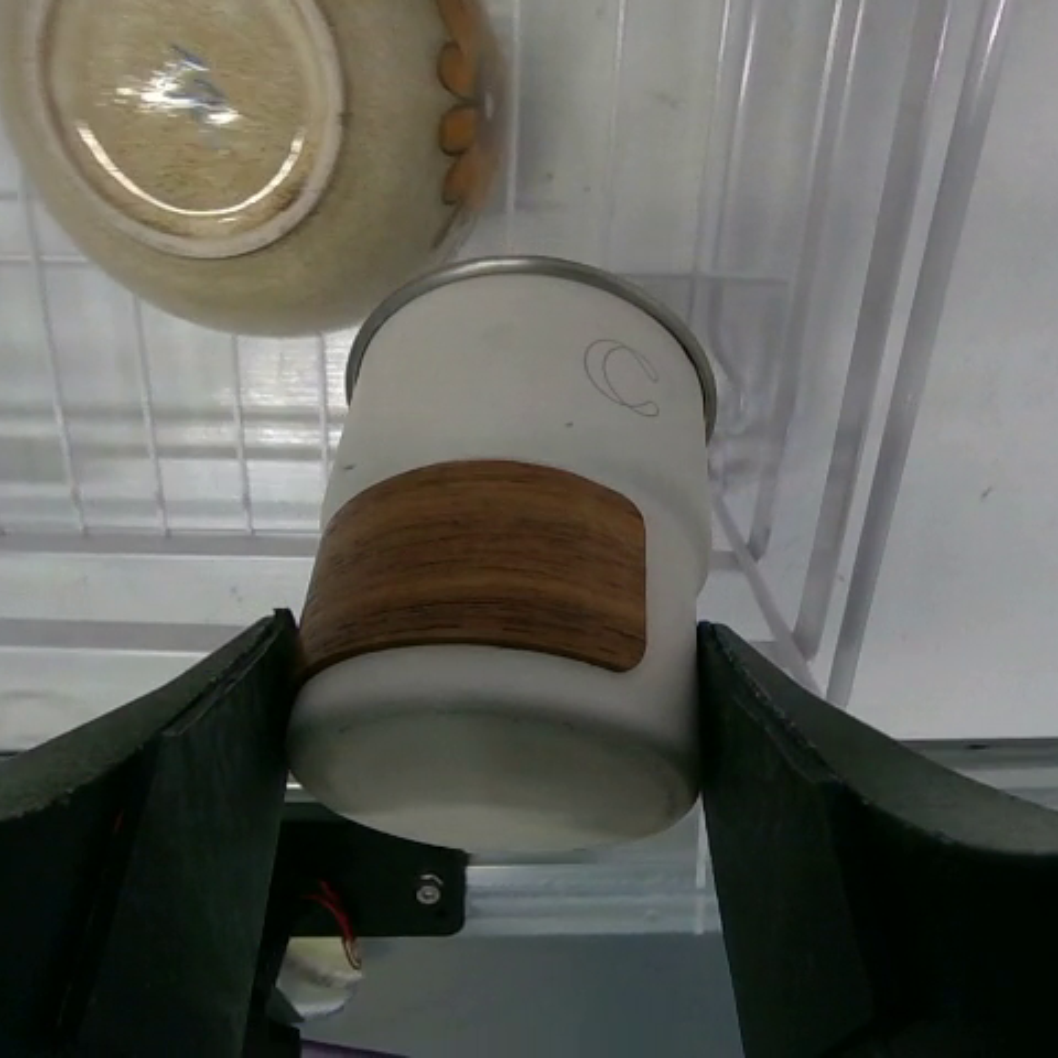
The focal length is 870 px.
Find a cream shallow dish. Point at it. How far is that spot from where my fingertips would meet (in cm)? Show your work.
Where the fingertips would meet: pixel (500, 637), depth ≈ 14.9 cm
Cream shallow dish: pixel (261, 164), depth ≈ 16.8 cm
Ahead = object depth − fingertip depth = 16.8 − 14.9 = 1.9 cm
Right of the fingertips ≈ -4.8 cm
Down from the fingertips ≈ -9.0 cm
Total distance = √(ahead² + right² + down²) = √(1.9² + (-4.8)² + (-9.0)²) = 10.4 cm
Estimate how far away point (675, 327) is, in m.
0.158
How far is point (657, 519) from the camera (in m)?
0.132
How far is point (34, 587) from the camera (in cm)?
32.9
